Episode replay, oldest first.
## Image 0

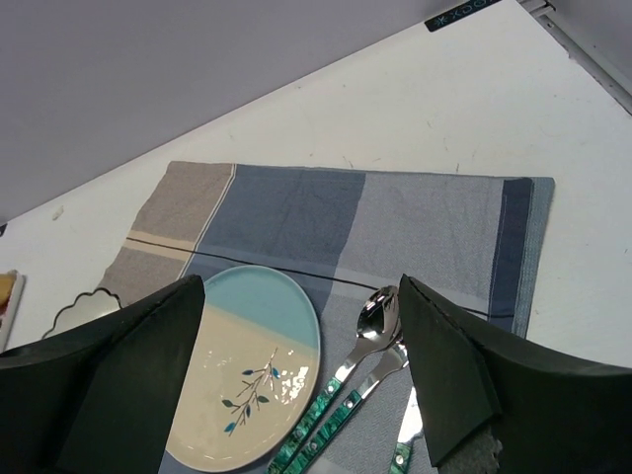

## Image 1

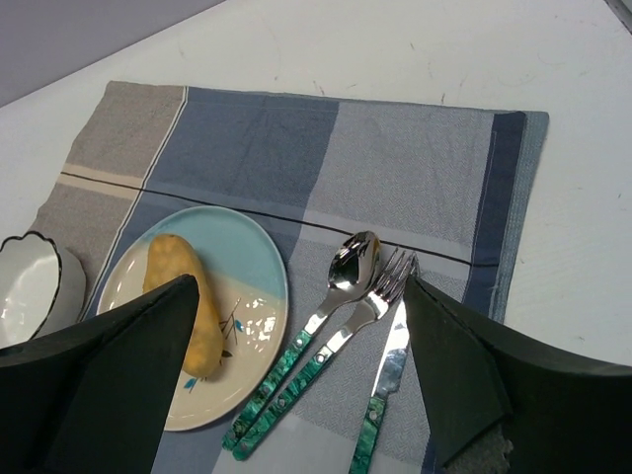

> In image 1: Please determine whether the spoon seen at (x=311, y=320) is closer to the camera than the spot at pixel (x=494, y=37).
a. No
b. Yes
b
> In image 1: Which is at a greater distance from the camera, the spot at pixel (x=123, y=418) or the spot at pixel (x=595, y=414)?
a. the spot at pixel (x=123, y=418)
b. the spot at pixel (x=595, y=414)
a
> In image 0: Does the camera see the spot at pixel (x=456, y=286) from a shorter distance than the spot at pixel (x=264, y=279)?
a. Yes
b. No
a
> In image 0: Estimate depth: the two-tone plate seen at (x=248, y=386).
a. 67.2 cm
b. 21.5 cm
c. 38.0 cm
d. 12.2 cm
c
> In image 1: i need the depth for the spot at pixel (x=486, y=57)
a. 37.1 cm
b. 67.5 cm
a
